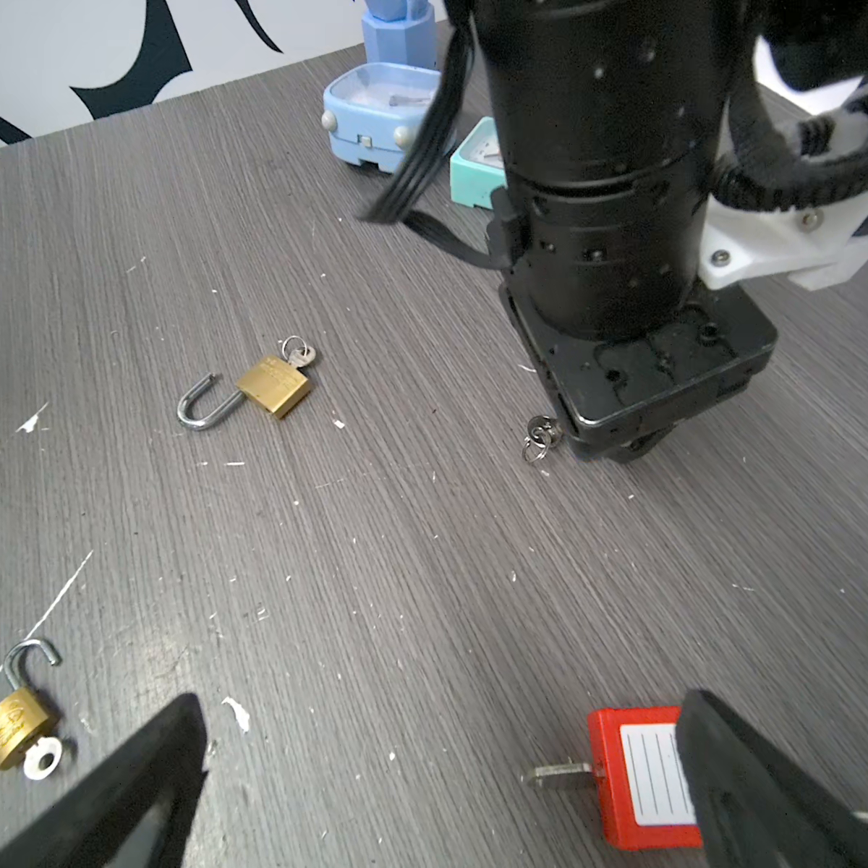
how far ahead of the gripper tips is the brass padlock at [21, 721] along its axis 6.6 cm or so.
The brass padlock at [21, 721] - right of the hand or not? no
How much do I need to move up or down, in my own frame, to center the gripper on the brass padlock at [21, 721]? Looks like 9.4 cm down.
